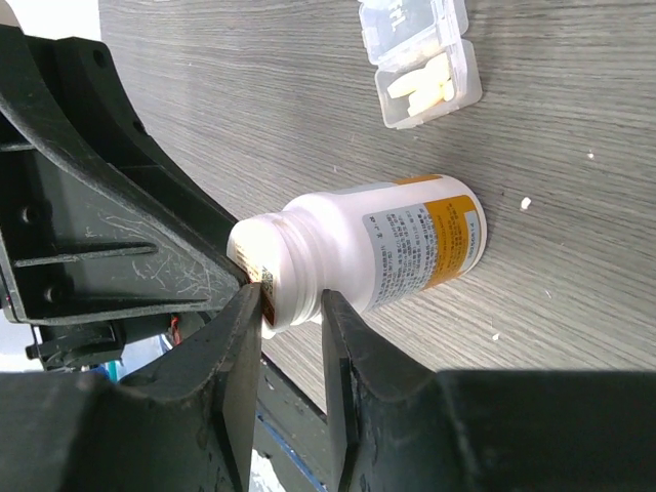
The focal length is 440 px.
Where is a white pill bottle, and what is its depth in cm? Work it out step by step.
Pixel: (374, 241)
Endpoints: (344, 190), (375, 307)
Apparent size = √((375 − 344)² + (307 − 190)²) = 121 px
Physical size ≈ 4.3 cm
Depth = focal length × physical size ÷ apparent size = 440 × 4.3 ÷ 121 = 15.6 cm
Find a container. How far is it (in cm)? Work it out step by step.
Pixel: (413, 30)
Endpoints: (378, 65), (472, 46)
Apparent size = √((472 − 378)² + (65 − 46)²) = 96 px
Physical size ≈ 3.9 cm
Depth = focal length × physical size ÷ apparent size = 440 × 3.9 ÷ 96 = 17.9 cm
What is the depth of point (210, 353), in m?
0.089
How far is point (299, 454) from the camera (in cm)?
36.1
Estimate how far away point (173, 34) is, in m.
0.398
